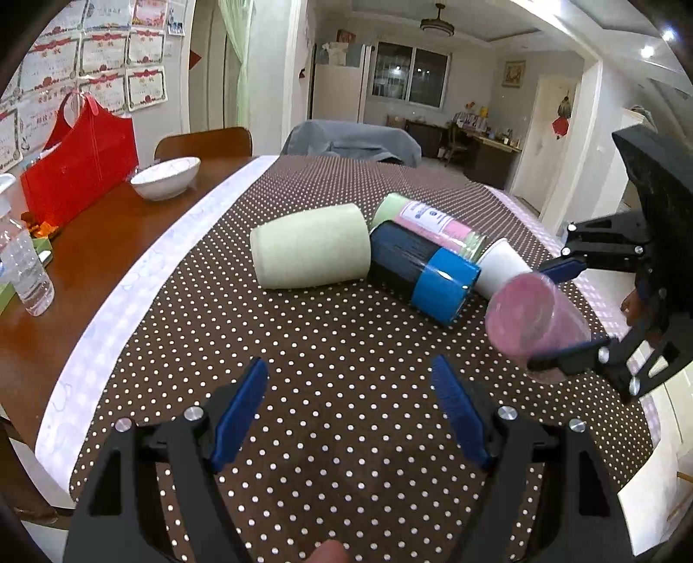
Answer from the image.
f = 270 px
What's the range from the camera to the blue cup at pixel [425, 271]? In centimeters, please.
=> About 22.4 cm
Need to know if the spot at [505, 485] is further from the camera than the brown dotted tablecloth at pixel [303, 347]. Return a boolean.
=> False
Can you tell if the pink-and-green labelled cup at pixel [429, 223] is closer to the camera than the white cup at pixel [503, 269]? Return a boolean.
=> False
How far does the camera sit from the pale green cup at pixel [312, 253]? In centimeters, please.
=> About 23.3 cm
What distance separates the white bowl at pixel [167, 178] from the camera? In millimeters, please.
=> About 394 mm
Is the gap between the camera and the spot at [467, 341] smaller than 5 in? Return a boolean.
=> False
